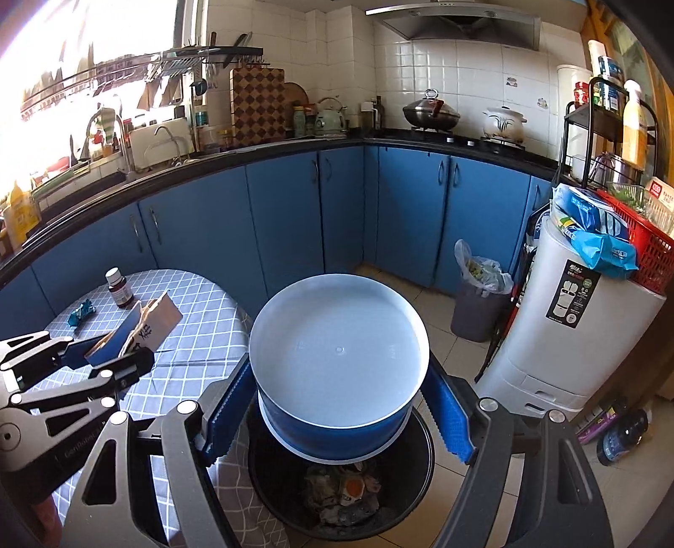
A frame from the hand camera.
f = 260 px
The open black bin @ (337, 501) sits 359 mm from the camera.
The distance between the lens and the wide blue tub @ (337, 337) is 101 mm.
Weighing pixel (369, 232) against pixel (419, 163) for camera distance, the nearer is pixel (419, 163).
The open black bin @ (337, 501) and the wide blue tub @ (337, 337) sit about 458 mm from each other.
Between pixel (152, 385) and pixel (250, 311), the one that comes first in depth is pixel (152, 385).
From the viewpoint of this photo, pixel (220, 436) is 68 mm away.
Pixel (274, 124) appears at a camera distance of 1150 mm.
